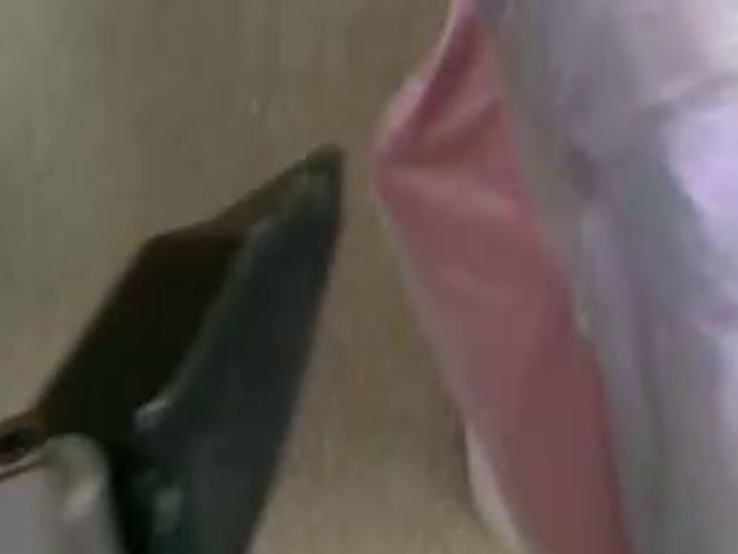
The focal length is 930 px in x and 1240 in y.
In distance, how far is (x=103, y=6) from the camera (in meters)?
0.365

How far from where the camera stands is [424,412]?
0.354m

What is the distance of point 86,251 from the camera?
35.1 centimetres

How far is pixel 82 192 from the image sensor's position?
1.164ft

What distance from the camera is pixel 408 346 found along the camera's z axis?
14.02 inches

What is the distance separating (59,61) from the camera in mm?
362

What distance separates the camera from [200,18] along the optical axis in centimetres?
36.9

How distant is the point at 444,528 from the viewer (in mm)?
350
